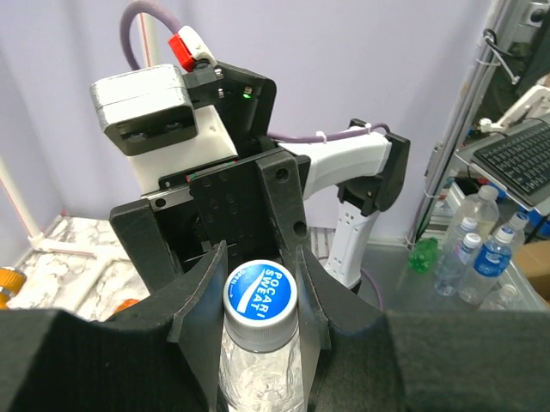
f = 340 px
Q: In this picture, how far from the camera is point <189, 384>?
A: 8.1 cm
Q: depth from camera for point <117, 114>
A: 14.7 cm
Q: Distance from camera to point <255, 296>: does it exceed 7.3 cm? Reply YES or NO.
A: YES
